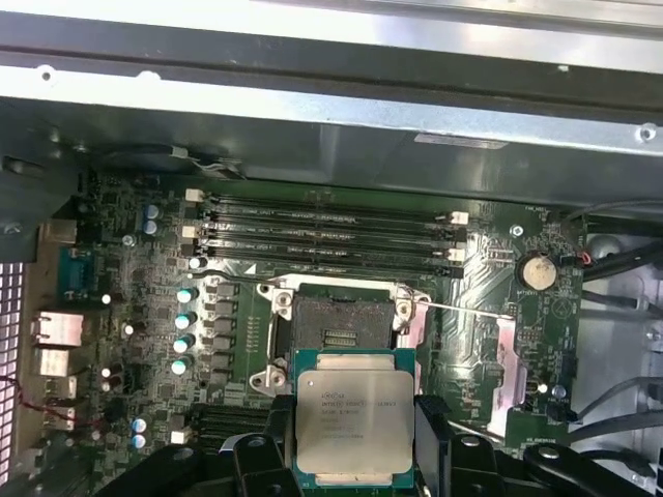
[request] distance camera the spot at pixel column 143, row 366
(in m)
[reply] It's about 0.245 meters away.
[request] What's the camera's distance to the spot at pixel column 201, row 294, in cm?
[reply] Somewhere near 24.5 centimeters.
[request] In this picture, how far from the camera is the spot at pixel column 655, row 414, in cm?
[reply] Somewhere near 18.9 centimeters.
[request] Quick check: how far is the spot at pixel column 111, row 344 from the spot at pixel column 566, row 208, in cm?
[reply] Looks like 28.4 centimeters.
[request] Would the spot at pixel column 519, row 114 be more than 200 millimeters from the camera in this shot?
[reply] No.
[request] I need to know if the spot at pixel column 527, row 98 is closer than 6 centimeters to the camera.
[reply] No.
